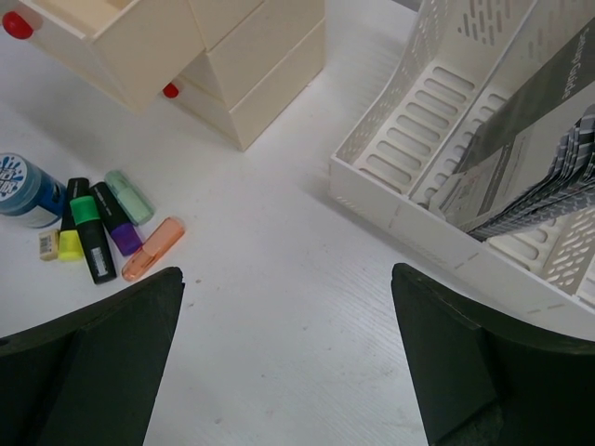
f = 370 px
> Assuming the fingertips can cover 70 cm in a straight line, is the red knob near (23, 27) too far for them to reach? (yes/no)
No.
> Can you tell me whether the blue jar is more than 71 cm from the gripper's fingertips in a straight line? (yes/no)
No.
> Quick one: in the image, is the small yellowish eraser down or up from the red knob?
Down.
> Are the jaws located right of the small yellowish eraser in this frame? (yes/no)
Yes.
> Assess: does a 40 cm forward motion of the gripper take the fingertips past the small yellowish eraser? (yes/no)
Yes.
